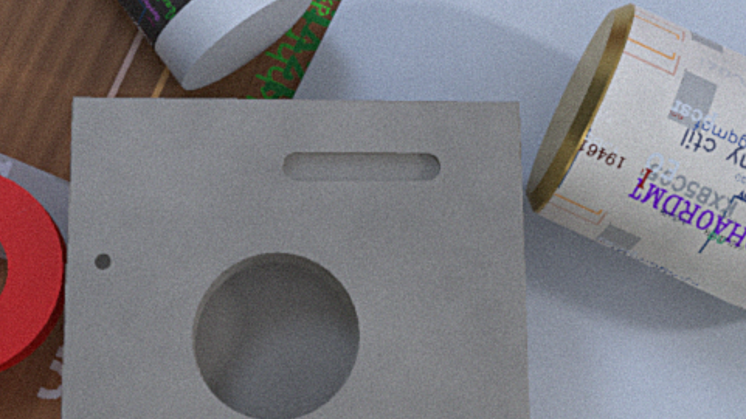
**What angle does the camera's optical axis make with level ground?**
80 deg.

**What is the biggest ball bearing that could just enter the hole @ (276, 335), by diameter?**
48mm.

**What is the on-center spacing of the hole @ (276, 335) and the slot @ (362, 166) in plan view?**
56mm.

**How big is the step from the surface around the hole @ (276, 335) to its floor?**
24mm.

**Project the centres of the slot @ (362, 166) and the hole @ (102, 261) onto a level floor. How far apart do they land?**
80mm.

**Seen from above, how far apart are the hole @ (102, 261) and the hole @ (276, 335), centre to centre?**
54mm.

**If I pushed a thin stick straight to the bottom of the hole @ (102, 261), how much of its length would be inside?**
4mm.

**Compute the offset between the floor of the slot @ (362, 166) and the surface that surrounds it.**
3mm.

